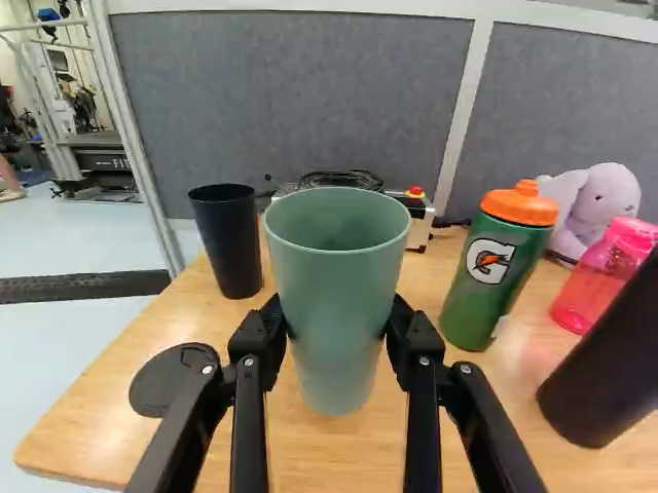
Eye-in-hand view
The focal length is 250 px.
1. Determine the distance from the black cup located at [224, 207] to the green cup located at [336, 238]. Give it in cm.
Roughly 20.1 cm
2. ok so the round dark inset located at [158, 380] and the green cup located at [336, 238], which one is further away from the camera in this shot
The round dark inset
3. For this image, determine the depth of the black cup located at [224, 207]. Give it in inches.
Roughly 12.2 in
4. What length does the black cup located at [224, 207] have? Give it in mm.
Roughly 177 mm
